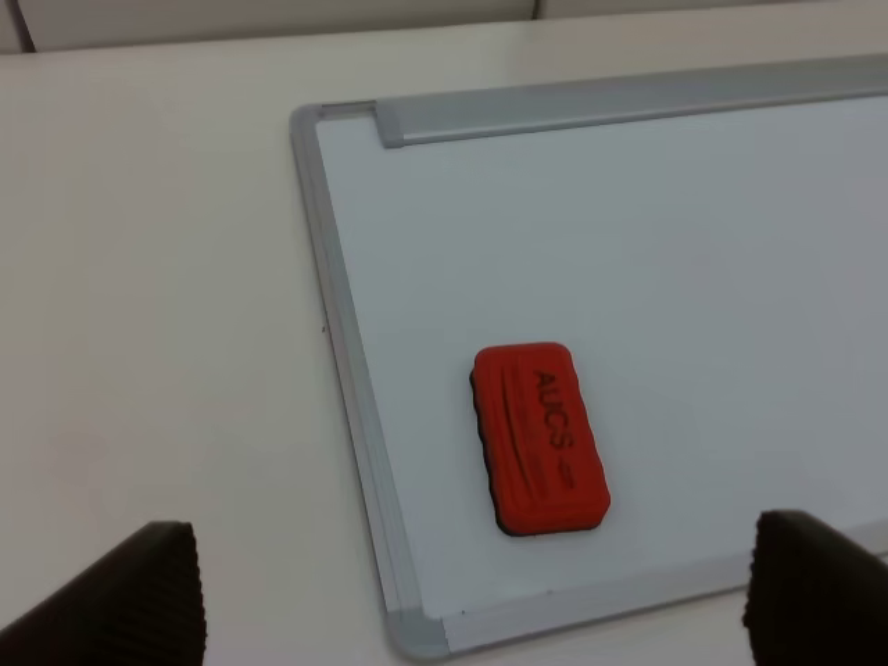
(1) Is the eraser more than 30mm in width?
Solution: Yes
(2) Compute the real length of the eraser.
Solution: 108mm
